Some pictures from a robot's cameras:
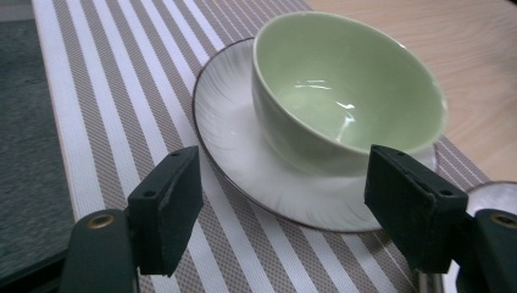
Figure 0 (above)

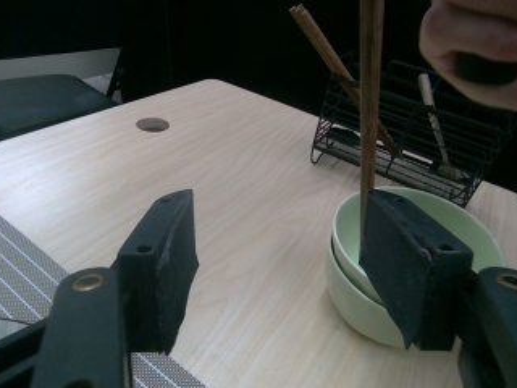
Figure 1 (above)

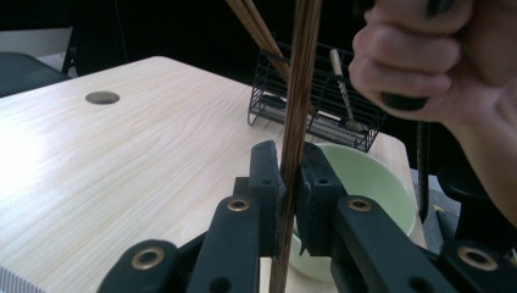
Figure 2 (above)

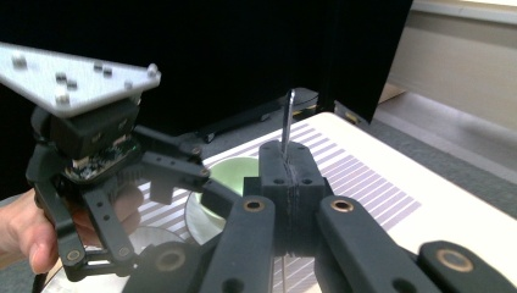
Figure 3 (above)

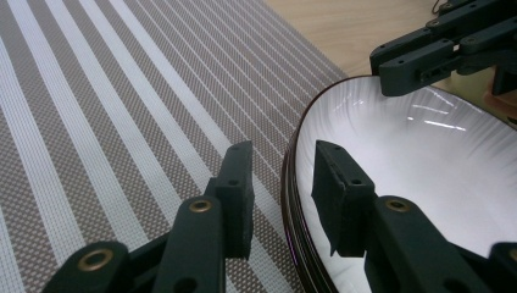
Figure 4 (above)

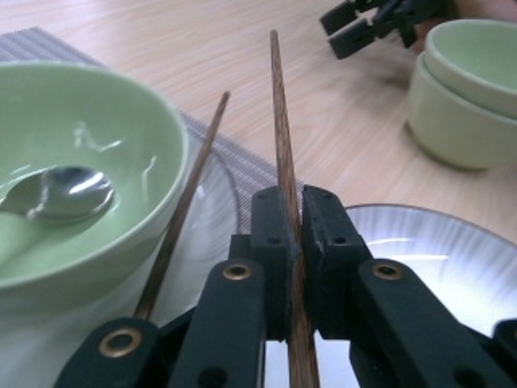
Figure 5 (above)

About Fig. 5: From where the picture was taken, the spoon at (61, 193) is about 178 mm away.
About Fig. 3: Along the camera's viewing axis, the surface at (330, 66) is 1556 mm out.
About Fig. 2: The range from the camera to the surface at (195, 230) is 266 mm.
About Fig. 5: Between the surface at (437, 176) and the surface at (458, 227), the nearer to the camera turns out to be the surface at (458, 227).
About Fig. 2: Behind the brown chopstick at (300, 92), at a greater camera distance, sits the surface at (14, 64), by 837 mm.
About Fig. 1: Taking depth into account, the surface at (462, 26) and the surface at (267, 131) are 437 mm apart.
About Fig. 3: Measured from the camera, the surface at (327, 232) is 65 mm away.
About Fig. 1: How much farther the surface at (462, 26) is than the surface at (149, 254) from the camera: 72 mm.
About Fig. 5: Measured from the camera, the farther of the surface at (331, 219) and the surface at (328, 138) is the surface at (328, 138).
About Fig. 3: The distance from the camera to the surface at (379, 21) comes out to 1211 mm.
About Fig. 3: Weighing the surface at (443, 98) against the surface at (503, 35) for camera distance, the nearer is the surface at (503, 35).
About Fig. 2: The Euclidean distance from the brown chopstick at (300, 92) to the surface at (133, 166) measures 291 mm.
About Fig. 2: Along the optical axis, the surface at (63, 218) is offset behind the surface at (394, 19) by 125 mm.
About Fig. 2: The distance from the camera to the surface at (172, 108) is 456 mm.
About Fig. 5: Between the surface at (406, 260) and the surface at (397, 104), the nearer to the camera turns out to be the surface at (406, 260).
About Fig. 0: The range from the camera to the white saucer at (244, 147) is 201 mm.
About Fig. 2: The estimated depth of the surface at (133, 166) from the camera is 320 mm.
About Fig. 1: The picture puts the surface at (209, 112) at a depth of 597 mm.
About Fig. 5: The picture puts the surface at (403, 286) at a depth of 65 mm.
